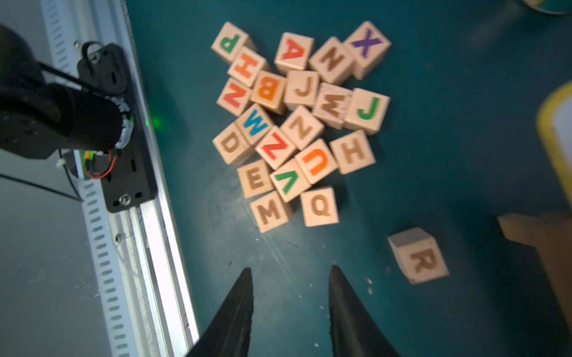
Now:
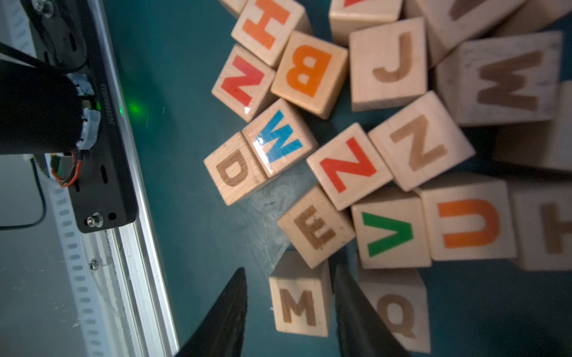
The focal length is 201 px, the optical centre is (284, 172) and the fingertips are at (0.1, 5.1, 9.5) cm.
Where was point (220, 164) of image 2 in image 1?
[223, 140]
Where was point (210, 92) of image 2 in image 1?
[215, 102]
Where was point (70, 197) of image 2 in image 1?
[102, 187]
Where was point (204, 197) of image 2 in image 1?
[208, 172]
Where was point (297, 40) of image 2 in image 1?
[262, 74]
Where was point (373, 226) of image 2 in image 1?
[280, 180]
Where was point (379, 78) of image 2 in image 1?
[296, 93]
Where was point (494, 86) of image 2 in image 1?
[329, 103]
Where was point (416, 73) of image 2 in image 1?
[312, 94]
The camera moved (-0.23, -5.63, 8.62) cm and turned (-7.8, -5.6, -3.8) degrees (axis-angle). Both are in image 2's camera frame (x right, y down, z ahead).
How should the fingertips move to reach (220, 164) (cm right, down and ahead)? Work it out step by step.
Same point in image 1: (223, 140)
Lens distortion: small
With the camera's turn undone = (223, 140) rotated by (7.8, 5.6, 3.8) degrees = (245, 109)
Shift in y = 109 - 164 = -55 px
Pixels from centre = 109 - 172 = -63 px
Depth = (focal length * move down - pixels from centre * move ahead) / shift = (201 * (-5.63) - (-63) * 8.62) / (-55) = (-1131.63 - (-543.06)) / (-55) = -588.57 / (-55) = 10.7 cm
Right of the camera = (x - centre x) * depth / focal length = (220 - 284) * 10.7 / 201 = -3.4 cm
Down from the camera = (y - centre y) * depth / focal length = (164 - 172) * 10.7 / 201 = -0.4 cm
Offset = (right, down, depth) - fingertips = (-3.4, -0.4, 10.7) - (0.1, 5.1, 9.5) = (-3.5, -5.5, 1.2) cm
Would the fingertips close on that exact spot? no
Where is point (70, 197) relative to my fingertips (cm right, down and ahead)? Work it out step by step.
Same point in image 1: (102, 187)
Lens distortion: small
With the camera's turn undone = (102, 187) rotated by (7.8, 5.6, 3.8) degrees = (135, 149)
Shift in x = 135 - 70 = 65 px
Pixels from centre = 135 - 284 = -149 px
Depth = (focal length * move right - pixels from centre * move ahead) / shift = (201 * (-0.23) - (-149) * 8.62) / 65 = (-46.23 - (-1284.38)) / 65 = 1238.15 / 65 = 19.0 cm
Right of the camera ≈ -20.3 cm
Down from the camera ≈ 2.2 cm
Offset = (right, down, depth) - fingertips = (-20.3, 2.2, 19.0) - (0.1, 5.1, 9.5) = (-20.4, -2.9, 9.5) cm
Would the fingertips close on that exact spot? no
